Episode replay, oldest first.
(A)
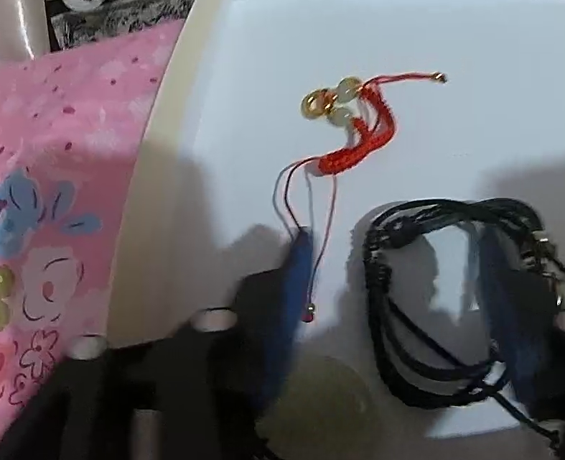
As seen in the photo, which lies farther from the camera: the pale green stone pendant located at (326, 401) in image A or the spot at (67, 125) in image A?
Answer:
the spot at (67, 125) in image A
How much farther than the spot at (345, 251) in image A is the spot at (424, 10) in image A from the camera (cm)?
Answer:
5.1 cm
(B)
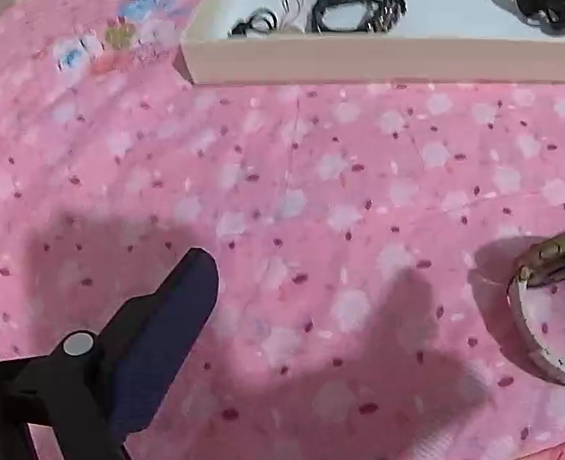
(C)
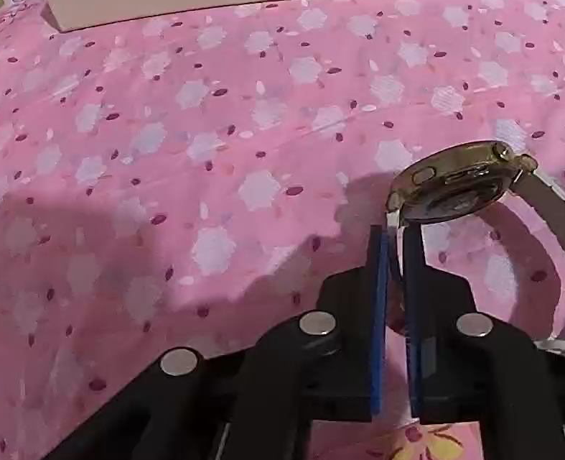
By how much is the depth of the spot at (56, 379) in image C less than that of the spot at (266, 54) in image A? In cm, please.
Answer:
6.6 cm
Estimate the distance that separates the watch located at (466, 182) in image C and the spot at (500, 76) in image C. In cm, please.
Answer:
8.8 cm
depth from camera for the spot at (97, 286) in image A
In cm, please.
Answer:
15.9 cm
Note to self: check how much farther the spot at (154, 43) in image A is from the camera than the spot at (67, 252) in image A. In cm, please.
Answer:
5.1 cm
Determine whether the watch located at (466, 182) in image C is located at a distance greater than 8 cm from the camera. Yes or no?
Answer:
yes
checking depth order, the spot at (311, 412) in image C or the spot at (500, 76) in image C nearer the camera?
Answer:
the spot at (311, 412) in image C
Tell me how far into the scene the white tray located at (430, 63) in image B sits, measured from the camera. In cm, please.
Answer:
22.8 cm
